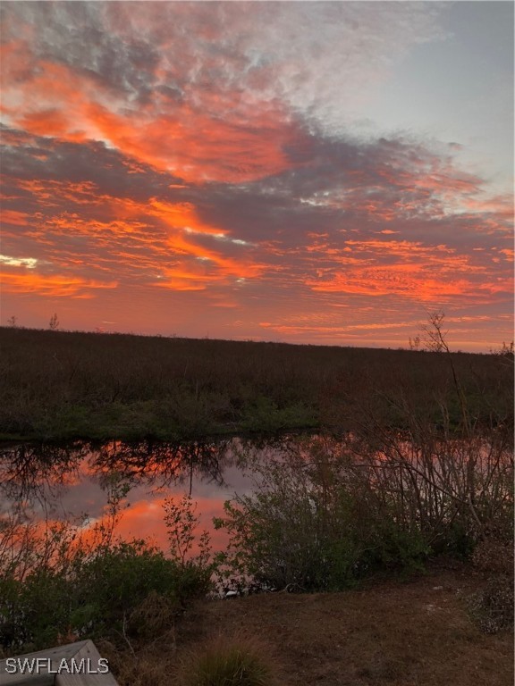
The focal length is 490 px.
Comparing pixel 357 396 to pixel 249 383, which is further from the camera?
pixel 249 383

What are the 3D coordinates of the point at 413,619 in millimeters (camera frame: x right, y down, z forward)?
(1507, 2674, 4770)

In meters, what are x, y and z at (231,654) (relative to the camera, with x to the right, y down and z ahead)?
(-0.19, 2.27, 3.60)

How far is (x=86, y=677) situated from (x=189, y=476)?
9.38 m

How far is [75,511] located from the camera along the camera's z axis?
9.02 metres

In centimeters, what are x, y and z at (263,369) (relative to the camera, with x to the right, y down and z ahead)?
(27, 123, 2303)

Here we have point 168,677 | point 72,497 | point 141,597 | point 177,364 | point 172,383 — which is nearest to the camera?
point 168,677

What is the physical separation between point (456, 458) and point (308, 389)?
557 inches

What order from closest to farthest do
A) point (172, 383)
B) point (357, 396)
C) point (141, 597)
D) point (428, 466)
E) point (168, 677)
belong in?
point (168, 677) → point (141, 597) → point (428, 466) → point (357, 396) → point (172, 383)

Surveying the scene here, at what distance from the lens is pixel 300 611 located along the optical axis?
5074mm

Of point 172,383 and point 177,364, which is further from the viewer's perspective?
point 177,364

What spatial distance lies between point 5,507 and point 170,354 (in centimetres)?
2038

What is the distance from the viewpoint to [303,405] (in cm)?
1919

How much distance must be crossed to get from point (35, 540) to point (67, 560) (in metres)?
0.75

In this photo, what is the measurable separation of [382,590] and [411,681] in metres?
1.84

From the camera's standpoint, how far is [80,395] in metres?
17.2

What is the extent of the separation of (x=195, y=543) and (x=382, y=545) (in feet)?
9.61

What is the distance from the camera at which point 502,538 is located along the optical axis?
5.72 metres

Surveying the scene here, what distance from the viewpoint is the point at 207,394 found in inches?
712

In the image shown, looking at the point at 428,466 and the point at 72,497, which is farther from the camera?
the point at 72,497

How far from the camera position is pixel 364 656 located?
13.7 feet

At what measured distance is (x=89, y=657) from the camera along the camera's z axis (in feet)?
9.76

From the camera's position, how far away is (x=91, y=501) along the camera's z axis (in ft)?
31.5
